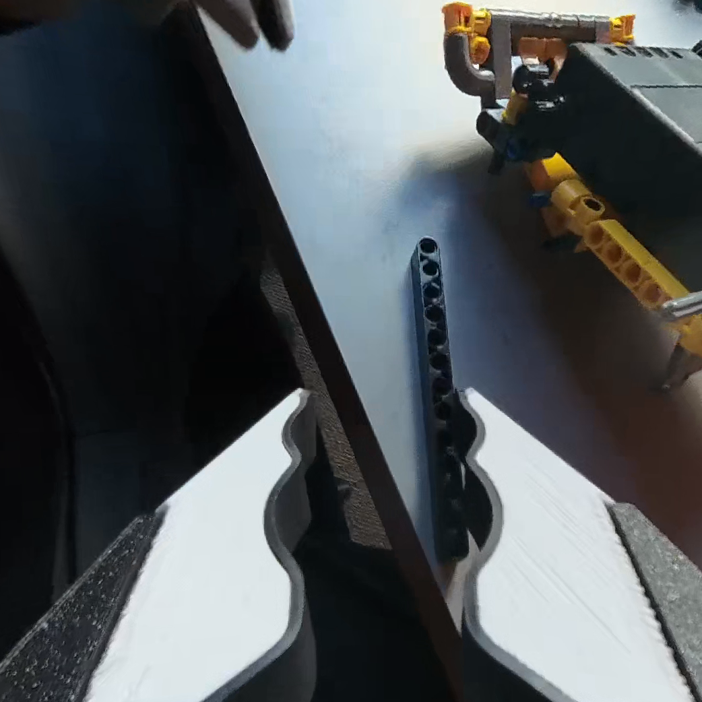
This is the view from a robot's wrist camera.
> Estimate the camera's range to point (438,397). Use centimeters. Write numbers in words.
Sixteen centimetres
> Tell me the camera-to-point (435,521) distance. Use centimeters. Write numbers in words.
Fifteen centimetres
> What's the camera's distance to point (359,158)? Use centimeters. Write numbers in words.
Twenty centimetres
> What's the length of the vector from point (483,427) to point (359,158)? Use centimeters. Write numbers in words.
Twelve centimetres
